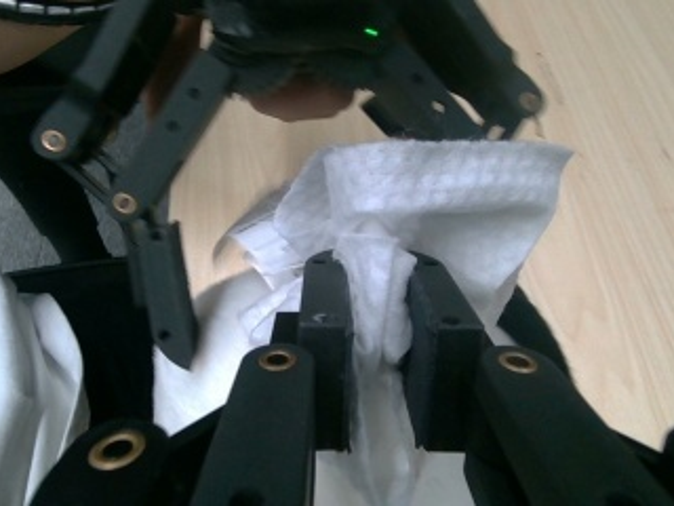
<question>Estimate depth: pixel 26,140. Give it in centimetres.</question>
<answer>36.5 centimetres.</answer>
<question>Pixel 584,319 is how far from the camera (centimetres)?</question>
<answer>26.6 centimetres.</answer>
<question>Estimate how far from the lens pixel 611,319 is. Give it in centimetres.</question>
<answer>26.7 centimetres.</answer>
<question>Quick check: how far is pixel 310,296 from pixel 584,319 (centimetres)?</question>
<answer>23.7 centimetres.</answer>
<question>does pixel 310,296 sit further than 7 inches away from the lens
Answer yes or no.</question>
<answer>No.</answer>
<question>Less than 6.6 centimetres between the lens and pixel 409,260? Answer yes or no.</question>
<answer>No.</answer>
